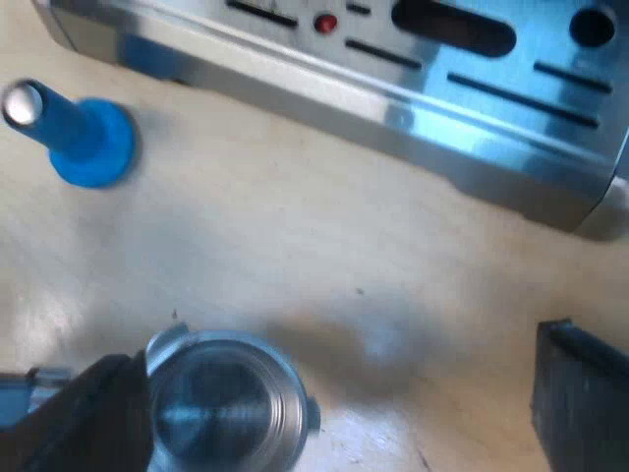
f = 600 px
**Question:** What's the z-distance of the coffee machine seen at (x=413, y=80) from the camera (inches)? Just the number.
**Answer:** 10.6

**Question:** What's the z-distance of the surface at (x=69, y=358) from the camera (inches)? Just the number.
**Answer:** 13.3

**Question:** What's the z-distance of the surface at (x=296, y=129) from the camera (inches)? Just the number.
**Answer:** 13.2

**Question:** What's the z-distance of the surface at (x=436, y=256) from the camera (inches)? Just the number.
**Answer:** 12.4

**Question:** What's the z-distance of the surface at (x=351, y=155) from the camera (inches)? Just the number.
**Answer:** 12.9

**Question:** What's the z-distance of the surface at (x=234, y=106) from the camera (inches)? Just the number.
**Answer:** 13.4

